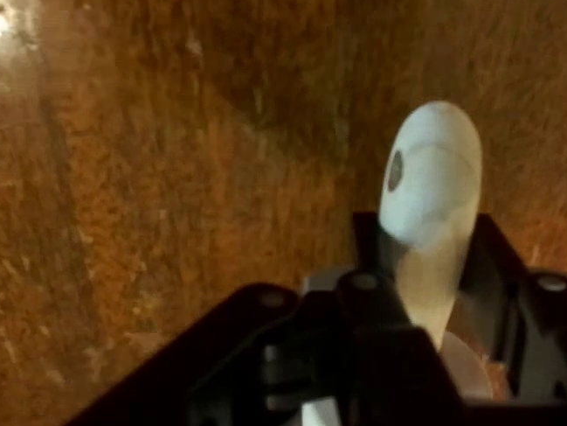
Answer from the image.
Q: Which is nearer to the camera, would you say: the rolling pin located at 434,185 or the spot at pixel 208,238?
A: The rolling pin located at 434,185, by the look of it.
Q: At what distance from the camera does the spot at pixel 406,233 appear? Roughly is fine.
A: The camera is 15cm from the spot at pixel 406,233.
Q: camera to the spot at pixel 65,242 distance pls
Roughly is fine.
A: Depth: 18cm.
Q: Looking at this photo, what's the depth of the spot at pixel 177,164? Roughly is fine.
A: 17cm.
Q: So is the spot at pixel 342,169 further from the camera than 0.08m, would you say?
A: Yes.
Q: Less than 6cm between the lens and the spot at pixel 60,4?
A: No.
